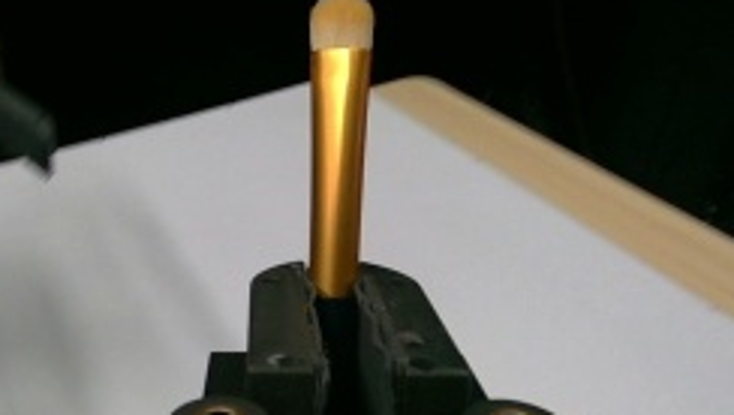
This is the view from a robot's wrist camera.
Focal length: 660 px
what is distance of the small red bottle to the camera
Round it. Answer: Not in frame
